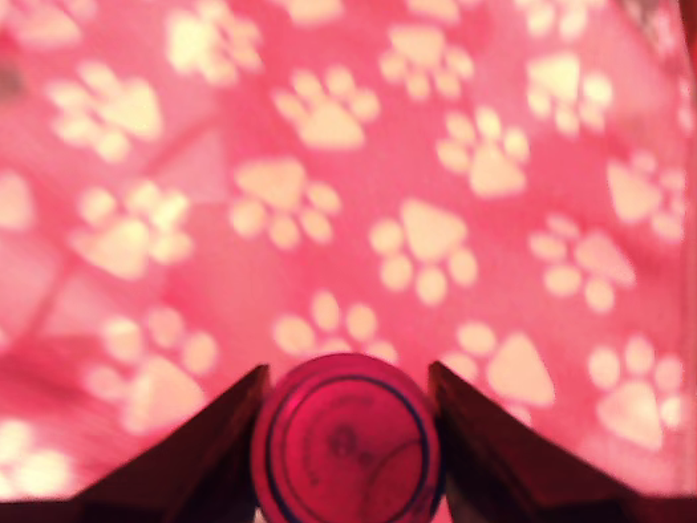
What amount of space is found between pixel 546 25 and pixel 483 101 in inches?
1.67

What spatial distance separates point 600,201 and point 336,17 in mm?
110

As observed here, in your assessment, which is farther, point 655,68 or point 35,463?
point 655,68

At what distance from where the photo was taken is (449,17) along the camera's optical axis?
0.221 m

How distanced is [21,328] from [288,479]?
0.090 meters

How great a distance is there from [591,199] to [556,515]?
0.151 m

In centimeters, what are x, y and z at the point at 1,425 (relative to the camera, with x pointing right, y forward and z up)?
(-8.0, 13.6, -3.8)

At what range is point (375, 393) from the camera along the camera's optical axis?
10.9 centimetres

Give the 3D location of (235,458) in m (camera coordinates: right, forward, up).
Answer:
(-0.018, 0.098, -0.032)

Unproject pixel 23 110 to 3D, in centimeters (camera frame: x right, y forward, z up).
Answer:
(-9.7, 17.6, 4.5)

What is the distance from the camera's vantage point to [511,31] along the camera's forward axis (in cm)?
22.3

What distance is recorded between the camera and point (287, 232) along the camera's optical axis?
0.174 meters

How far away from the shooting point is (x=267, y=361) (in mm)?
160

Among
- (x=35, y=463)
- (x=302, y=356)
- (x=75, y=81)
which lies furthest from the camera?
(x=75, y=81)

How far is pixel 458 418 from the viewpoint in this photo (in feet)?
0.337

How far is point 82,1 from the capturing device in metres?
0.194

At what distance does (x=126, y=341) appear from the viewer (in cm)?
15.5

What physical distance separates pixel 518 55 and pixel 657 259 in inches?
3.39

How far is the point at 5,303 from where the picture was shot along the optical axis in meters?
0.153

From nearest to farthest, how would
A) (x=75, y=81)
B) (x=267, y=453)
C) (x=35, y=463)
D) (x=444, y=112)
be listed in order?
1. (x=267, y=453)
2. (x=35, y=463)
3. (x=75, y=81)
4. (x=444, y=112)

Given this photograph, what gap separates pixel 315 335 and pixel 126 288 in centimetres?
5.3

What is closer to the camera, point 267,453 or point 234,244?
point 267,453
